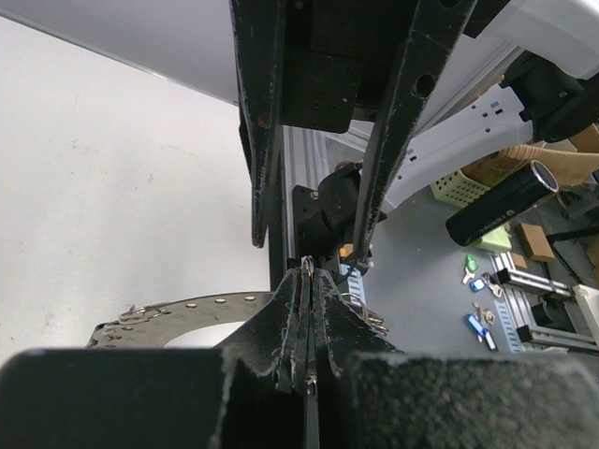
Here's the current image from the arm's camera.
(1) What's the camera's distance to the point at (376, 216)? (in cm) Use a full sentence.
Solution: In this image, the depth of the point at (376, 216) is roughly 18.4 centimeters.
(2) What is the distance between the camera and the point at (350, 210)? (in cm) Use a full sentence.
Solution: Relative to the camera, the point at (350, 210) sits at a depth of 51.1 centimeters.
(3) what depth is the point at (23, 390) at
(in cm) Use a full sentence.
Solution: Seen from the camera, the point at (23, 390) lies at a depth of 3.2 centimeters.
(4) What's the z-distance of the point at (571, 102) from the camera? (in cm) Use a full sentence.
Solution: Judging by eye, the point at (571, 102) is 39.0 centimeters from the camera.
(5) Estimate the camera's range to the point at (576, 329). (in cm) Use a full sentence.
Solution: The range from the camera to the point at (576, 329) is 88.8 centimeters.
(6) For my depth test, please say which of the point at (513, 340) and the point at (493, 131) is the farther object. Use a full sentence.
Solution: Of the two, the point at (513, 340) and the point at (493, 131), the farther is the point at (513, 340).
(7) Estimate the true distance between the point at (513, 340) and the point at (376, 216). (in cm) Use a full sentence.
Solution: The point at (376, 216) lies at a distance from the point at (513, 340) of about 71.4 centimeters.
